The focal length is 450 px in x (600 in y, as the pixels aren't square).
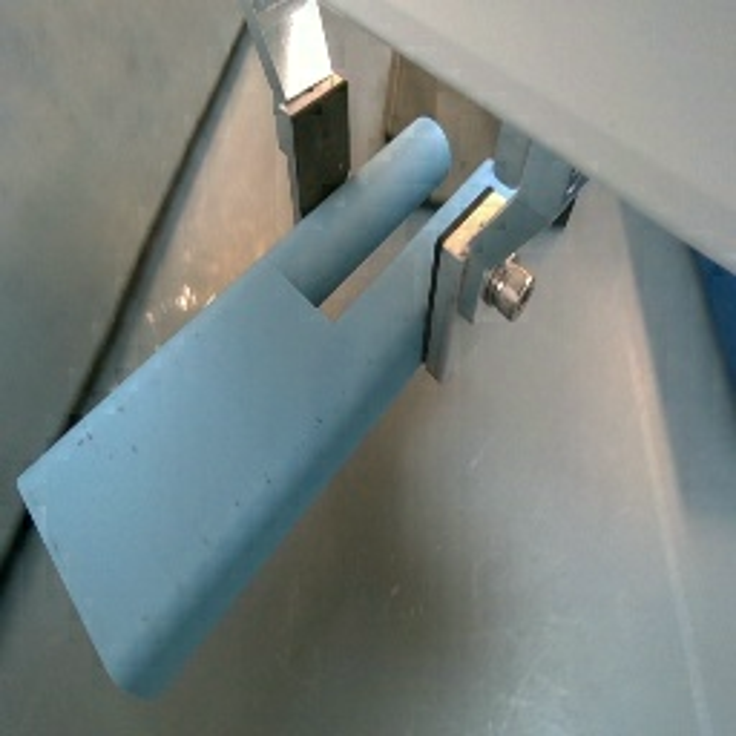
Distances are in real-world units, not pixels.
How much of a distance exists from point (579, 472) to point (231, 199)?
212 mm

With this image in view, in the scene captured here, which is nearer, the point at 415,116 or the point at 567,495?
the point at 567,495

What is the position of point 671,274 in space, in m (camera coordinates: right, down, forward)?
(0.167, -0.037, 0.238)

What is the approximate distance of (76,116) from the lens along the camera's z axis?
22.3 centimetres

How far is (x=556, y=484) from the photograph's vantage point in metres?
0.18

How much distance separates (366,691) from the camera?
152 mm

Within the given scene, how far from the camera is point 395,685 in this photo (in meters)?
0.15

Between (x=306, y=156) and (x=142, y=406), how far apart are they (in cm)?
7.9

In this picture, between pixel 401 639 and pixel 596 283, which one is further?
pixel 596 283

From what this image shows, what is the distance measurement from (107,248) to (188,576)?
0.17 metres

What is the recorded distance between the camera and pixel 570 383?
20.7 cm

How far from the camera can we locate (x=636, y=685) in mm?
153

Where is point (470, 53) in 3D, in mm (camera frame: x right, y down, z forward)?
(17, -37, 70)

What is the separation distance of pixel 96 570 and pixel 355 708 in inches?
3.65

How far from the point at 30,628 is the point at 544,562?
191mm

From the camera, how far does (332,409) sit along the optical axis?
121mm

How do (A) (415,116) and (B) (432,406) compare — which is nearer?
(B) (432,406)

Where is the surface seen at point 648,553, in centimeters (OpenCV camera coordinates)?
(11.3, 5.4, 17.3)

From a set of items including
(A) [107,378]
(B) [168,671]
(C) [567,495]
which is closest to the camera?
(B) [168,671]

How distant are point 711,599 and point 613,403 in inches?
2.60

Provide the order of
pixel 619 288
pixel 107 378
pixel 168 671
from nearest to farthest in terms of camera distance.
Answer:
pixel 168 671, pixel 107 378, pixel 619 288

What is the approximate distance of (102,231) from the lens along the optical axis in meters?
0.22

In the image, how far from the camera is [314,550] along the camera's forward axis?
0.570ft
